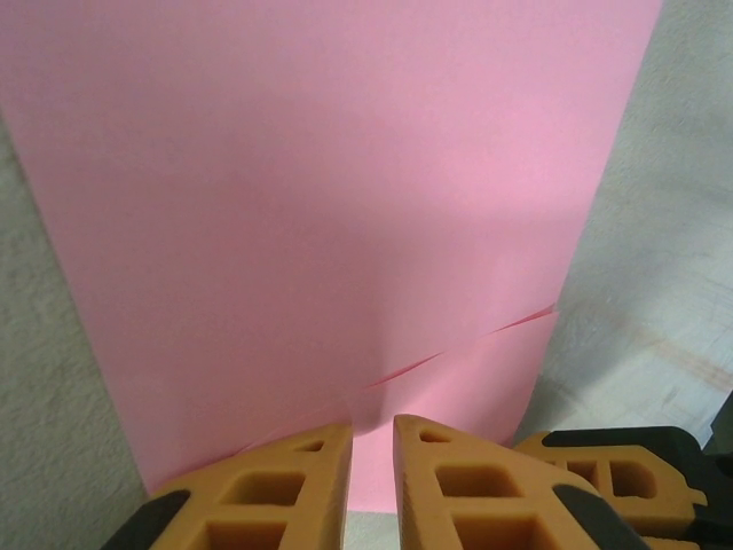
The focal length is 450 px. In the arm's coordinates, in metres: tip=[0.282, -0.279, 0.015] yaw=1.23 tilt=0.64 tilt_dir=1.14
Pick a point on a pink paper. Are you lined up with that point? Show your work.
Pink paper: pixel (299, 199)
Where the gripper would land if it went straight down: (360, 429)
Offset right in the picture ≈ -0.011 m
Offset up in the picture ≈ 0.055 m
Picture right, in the arm's axes = (cos(yaw), sin(yaw)) = (cos(1.23), sin(1.23)) = (0.334, 0.942)
Picture up, in the arm's axes = (-sin(yaw), cos(yaw)) = (-0.942, 0.334)
Move = offset right × picture right + offset up × picture up = -0.011 × (0.334, 0.942) + 0.055 × (-0.942, 0.334) = (-0.055, 0.008) m
Target = tip + move = (0.282, -0.279) + (-0.055, 0.008) = (0.227, -0.271) m
Length of the move = √((-0.055)² + 0.008²) = 0.056 m
Lined up (within 0.02 m)? 0.056 ≥ 0.02, so no
